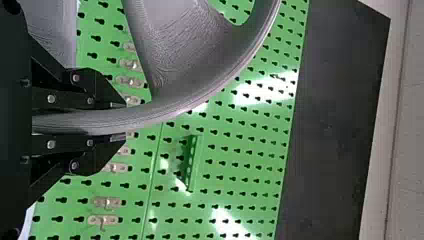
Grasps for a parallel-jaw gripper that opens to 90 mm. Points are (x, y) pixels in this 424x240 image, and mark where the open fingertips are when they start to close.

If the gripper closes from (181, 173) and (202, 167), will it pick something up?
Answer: Yes

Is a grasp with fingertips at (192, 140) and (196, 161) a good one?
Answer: No

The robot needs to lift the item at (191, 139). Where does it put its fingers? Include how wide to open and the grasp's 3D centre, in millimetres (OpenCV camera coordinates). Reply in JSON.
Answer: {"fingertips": [[183, 154], [201, 169]], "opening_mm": 75, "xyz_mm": [-63, 122, 659]}

